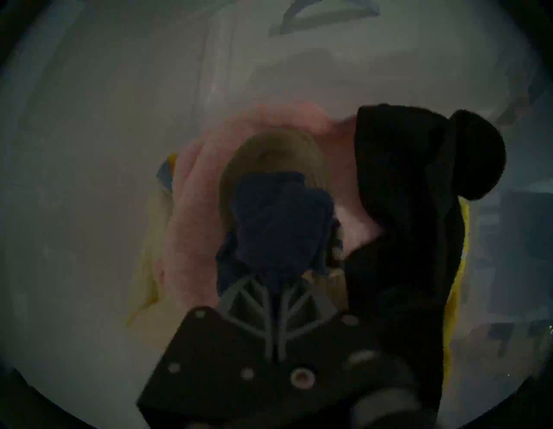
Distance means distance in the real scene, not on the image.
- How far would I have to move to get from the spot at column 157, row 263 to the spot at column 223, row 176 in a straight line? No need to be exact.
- 7 inches.
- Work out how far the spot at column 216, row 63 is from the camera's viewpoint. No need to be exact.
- 12 inches.
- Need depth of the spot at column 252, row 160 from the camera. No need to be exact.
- 5 inches.
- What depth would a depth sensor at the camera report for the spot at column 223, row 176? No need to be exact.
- 5 inches.
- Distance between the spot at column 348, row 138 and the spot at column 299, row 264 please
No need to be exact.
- 3 inches.
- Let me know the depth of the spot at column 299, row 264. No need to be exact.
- 4 inches.
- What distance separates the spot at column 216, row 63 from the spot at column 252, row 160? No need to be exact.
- 11 inches.
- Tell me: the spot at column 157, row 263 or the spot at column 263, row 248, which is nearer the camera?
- The spot at column 263, row 248.
